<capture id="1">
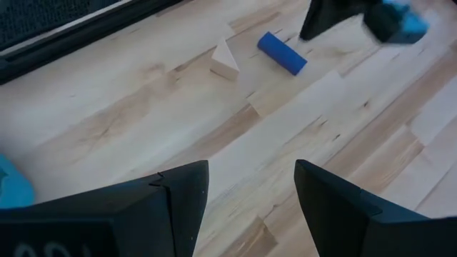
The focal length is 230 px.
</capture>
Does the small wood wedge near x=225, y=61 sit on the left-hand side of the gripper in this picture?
Yes
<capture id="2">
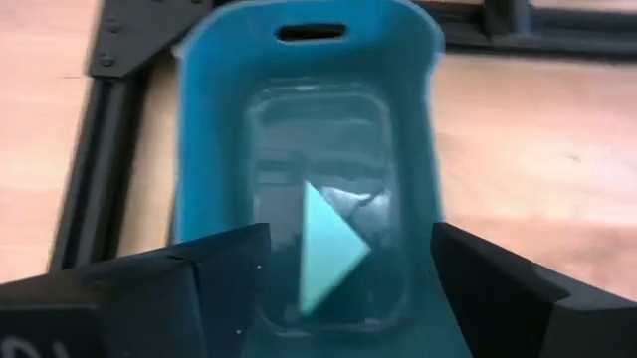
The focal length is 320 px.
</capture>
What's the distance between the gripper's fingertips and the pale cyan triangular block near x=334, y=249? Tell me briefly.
Around 1.9 inches to the pale cyan triangular block near x=334, y=249.
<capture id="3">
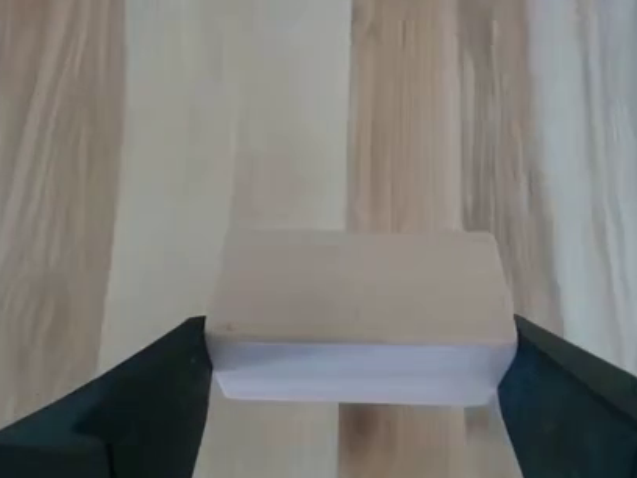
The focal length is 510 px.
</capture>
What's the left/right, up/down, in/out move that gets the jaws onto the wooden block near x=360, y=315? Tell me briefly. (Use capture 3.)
Looks like 0.1 inches to the right, 0.3 inches up and 0.1 inches back.
